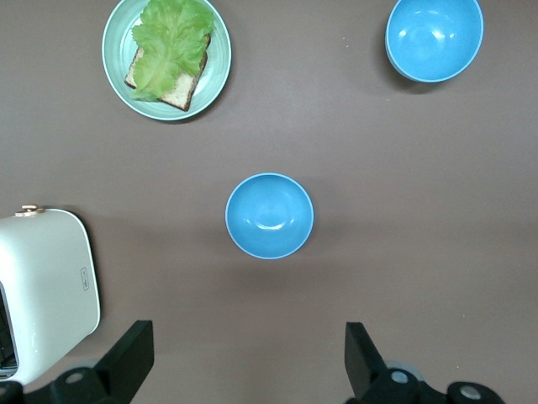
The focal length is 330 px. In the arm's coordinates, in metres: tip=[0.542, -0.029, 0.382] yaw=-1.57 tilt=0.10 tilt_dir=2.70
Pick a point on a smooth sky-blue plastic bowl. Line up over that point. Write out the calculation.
Smooth sky-blue plastic bowl: pixel (270, 209)
Going straight down, the gripper lands at: (275, 202)
Gap right in the image ≈ -0.009 m
Gap up in the image ≈ -0.012 m
Image right, in the arm's axes = (cos(yaw), sin(yaw)) = (cos(-1.57), sin(-1.57)) = (0.001, -1.000)
Image up, in the arm's axes = (-sin(yaw), cos(yaw)) = (1.000, 0.001)
Move = gap right · image right + gap up · image up = -0.009 · (0.001, -1.000) + (-0.012) · (1.000, 0.001) = (-0.012, 0.009) m
Target = tip + move = (0.542, -0.029) + (-0.012, 0.009) = (0.530, -0.020) m
Length of the move = √((-0.012)² + 0.009²) = 0.015 m
Lined up before the move (within 0.02 m)? 0.015 < 0.02, so yes
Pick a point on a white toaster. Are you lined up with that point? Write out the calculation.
White toaster: pixel (49, 310)
Going straight down, the gripper lands at: (275, 202)
Gap right in the image ≈ -0.317 m
Gap up in the image ≈ -0.131 m
Image right, in the arm's axes = (cos(yaw), sin(yaw)) = (cos(-1.57), sin(-1.57)) = (0.001, -1.000)
Image up, in the arm's axes = (-sin(yaw), cos(yaw)) = (1.000, 0.001)
Move = gap right · image right + gap up · image up = -0.317 · (0.001, -1.000) + (-0.131) · (1.000, 0.001) = (-0.131, 0.317) m
Target = tip + move = (0.542, -0.029) + (-0.131, 0.317) = (0.411, 0.288) m
Length of the move = √((-0.131)² + 0.317²) = 0.343 m
Lined up (within 0.02 m)? 0.343 ≥ 0.02, so no
